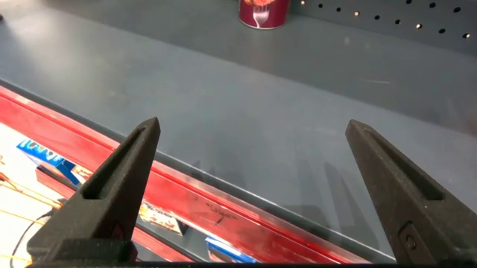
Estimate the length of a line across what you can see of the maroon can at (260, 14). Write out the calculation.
Real span ~ 6.3 cm
Edge pixels: (239, 14), (286, 14)
Apparent span = 286 - 239 = 47 px
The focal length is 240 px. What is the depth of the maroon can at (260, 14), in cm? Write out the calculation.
Depth = focal length * real span / apparent span = 240 * 6.3 / 47 = 32.2 cm
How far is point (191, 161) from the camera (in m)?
0.20
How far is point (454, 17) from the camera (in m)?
0.29
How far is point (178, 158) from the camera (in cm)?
19.8
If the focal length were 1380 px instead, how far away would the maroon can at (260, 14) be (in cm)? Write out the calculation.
Depth = focal length * real span / apparent span = 1380 * 6.3 / 47 = 185.0 cm
